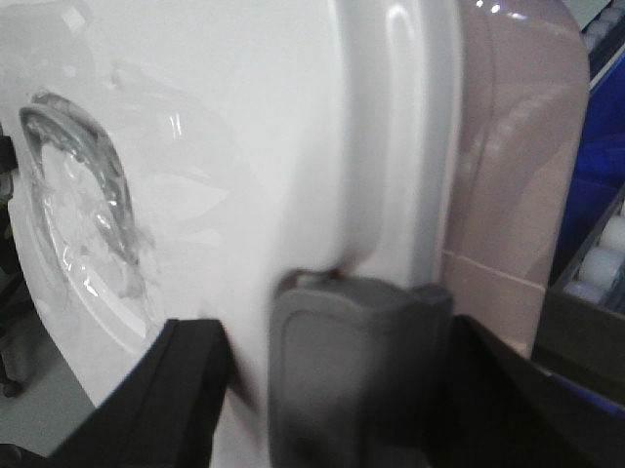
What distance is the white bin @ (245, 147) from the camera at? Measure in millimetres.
99 millimetres
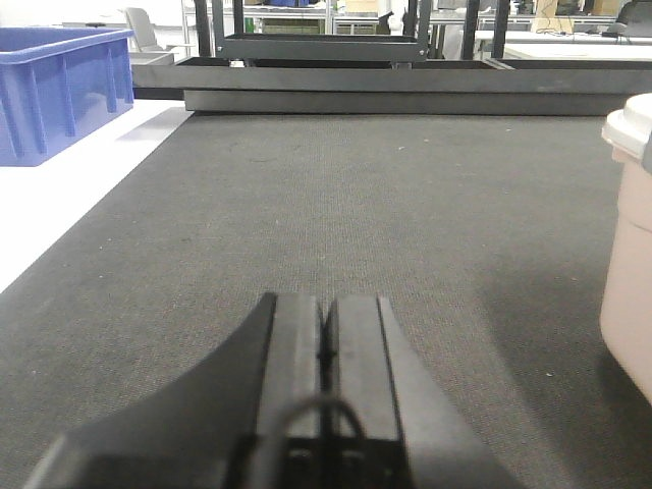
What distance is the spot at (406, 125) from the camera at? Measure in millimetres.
878 millimetres
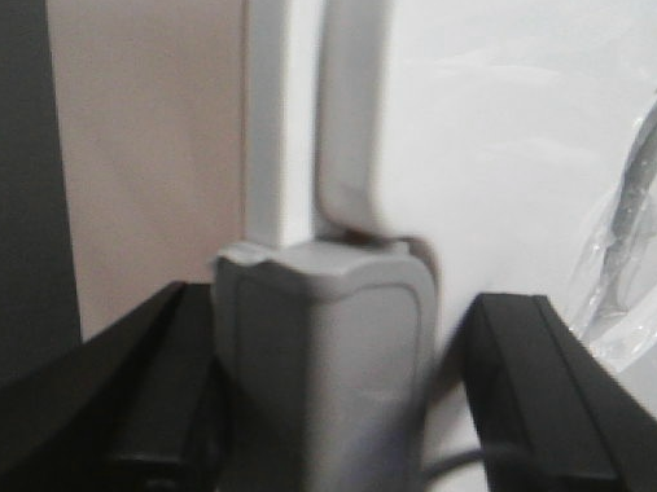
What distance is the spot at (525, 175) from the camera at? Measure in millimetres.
116 millimetres
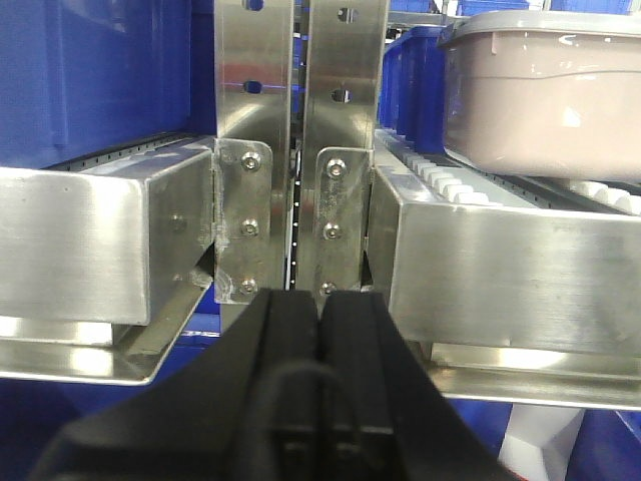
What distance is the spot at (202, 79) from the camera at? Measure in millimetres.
629 millimetres
